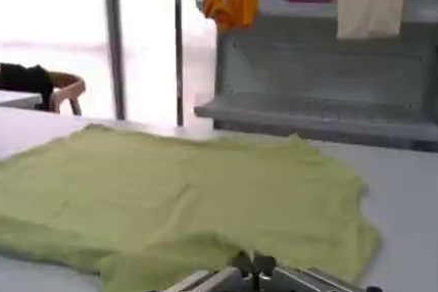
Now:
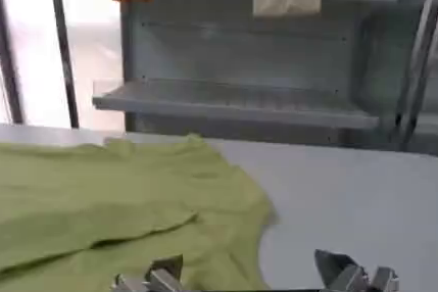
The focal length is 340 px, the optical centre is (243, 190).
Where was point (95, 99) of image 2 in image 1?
[196, 108]
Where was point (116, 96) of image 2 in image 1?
[212, 106]
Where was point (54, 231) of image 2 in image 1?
[226, 187]
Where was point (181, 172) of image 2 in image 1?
[293, 160]
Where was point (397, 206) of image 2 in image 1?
out of view
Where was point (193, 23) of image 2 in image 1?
[279, 45]
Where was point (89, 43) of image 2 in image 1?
[189, 62]
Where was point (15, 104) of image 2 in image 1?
[121, 112]
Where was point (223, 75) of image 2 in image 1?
[302, 90]
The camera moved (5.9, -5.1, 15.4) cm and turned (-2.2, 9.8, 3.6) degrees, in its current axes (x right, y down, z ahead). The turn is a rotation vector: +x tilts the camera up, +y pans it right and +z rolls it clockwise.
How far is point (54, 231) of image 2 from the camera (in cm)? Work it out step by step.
Match in image 1: (226, 187)
Lens distortion: small
Corrected for the turn = (226, 187) rotated by (2.2, -9.8, -3.6) degrees = (166, 177)
Shift in x = 166 - 54 = 112 px
Pixels from centre = 166 - 243 = -77 px
Depth = (focal length × move right - pixels from centre × move ahead) / shift = (340 × 5.9 - (-77) × 15.4) / 112 = (2006 - (-1185.8)) / 112 = 3191.8 / 112 = 28.5 cm
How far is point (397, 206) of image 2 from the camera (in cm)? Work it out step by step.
Match in image 1: out of view, so can't triangulate
Estimated depth ≈ 37.1 cm
